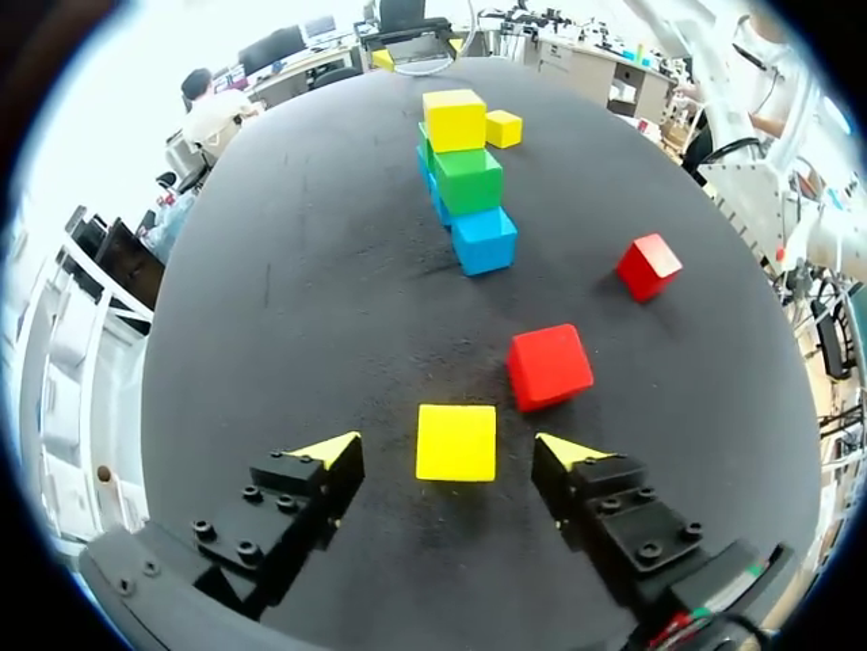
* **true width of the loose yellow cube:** 31 millimetres
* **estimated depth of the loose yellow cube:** 106 millimetres
